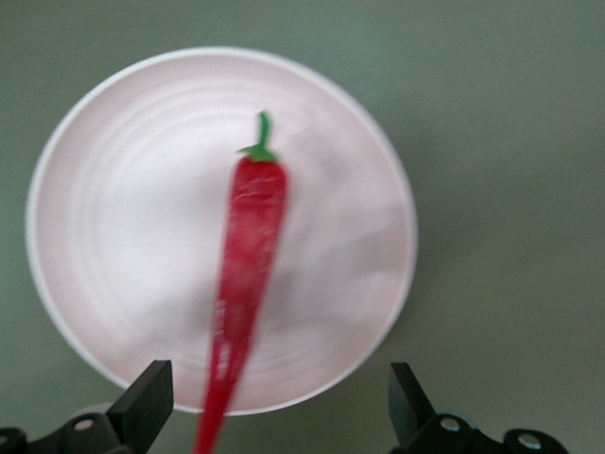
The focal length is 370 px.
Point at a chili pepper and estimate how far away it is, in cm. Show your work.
Pixel: (249, 255)
Edge pixels: (228, 406), (269, 118)
Size in pixels = sqrt((269 - 228)**2 + (406 - 118)**2) = 291 px
Real size ~ 16.5 cm
Depth = focal length * real size / size in pixels = 370 * 16.5 / 291 = 21.0 cm
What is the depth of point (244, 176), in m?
0.19
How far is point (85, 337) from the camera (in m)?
0.20
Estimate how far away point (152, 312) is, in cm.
20.7
